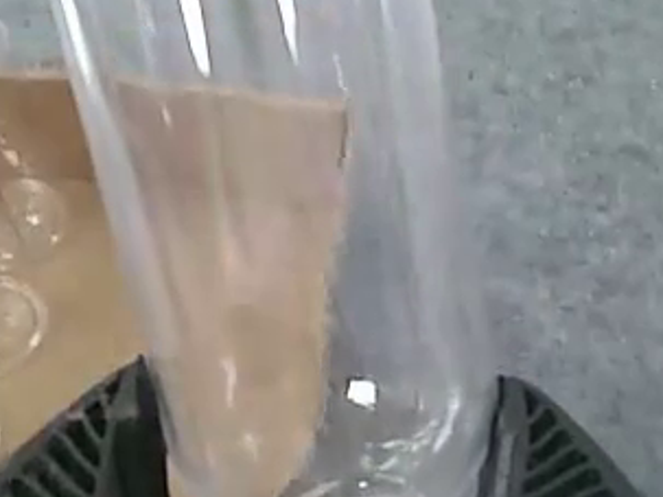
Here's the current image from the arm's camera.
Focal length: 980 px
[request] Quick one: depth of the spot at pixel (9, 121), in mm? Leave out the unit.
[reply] 348
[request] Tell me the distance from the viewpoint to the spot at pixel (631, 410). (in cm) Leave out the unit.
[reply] 31.2
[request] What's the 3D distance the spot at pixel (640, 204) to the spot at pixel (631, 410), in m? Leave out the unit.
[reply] 0.086
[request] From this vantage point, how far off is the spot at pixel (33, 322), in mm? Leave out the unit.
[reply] 330
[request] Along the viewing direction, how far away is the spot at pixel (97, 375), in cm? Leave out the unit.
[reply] 31.8
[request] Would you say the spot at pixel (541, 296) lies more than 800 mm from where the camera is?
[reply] no
